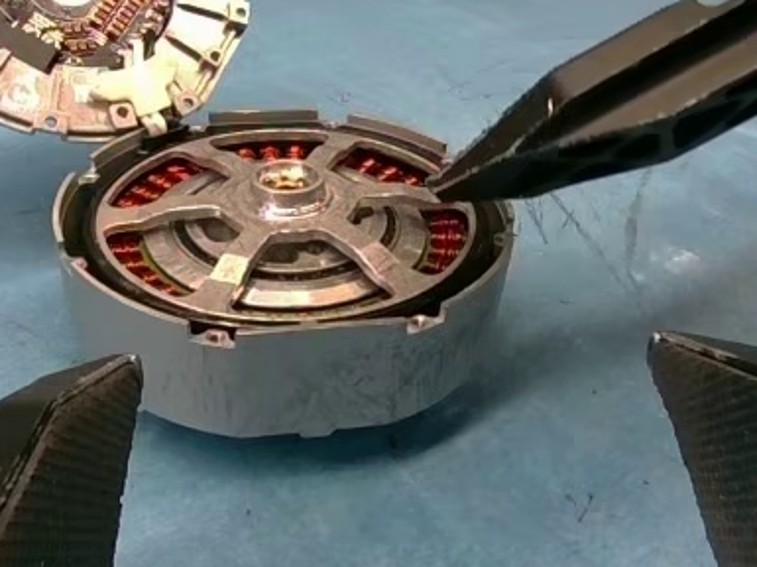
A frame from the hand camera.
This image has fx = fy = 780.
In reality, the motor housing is 8.3 cm wide.
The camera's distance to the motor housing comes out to 13.3 cm.
